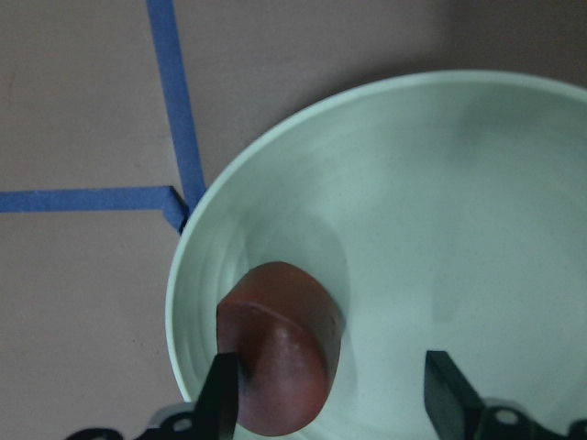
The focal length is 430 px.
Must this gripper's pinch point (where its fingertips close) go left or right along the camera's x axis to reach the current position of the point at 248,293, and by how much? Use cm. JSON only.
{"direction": "left", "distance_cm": 2.9}

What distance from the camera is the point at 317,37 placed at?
0.475ft

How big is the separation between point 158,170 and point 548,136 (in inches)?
5.53

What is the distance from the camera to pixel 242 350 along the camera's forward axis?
14.7 centimetres

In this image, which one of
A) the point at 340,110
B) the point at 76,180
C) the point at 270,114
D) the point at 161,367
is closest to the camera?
the point at 340,110

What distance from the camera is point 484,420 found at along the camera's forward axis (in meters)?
0.108

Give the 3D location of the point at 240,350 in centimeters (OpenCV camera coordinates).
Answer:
(-1.9, 4.5, 14.7)

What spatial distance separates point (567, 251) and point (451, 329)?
2.01 inches

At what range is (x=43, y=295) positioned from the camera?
8.16 inches

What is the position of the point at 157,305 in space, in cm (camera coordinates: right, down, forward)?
(-6.4, 3.9, 19.8)

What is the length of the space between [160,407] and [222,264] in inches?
4.02

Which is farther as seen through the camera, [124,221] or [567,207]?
[124,221]

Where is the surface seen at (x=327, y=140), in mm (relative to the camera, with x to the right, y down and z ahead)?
(11, -27, 144)

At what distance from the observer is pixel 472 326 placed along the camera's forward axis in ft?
0.554

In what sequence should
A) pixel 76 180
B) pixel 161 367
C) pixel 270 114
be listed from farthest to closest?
pixel 161 367, pixel 76 180, pixel 270 114

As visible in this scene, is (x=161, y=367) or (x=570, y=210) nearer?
(x=570, y=210)

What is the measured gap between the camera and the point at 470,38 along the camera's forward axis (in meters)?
0.138

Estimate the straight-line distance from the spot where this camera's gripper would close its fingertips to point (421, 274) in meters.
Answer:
0.052

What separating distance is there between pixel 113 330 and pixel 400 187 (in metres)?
0.152

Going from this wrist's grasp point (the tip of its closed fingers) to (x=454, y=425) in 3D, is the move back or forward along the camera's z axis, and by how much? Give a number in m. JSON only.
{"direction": "back", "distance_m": 0.037}

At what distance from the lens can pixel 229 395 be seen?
0.136 m

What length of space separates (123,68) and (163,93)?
0.018 metres

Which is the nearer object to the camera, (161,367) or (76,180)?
(76,180)

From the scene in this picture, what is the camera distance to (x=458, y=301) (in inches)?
6.53

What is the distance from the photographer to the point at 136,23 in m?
0.154

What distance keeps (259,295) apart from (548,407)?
0.131 meters

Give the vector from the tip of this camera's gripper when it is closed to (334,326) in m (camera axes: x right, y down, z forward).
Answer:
(0.002, -0.017, 0.004)
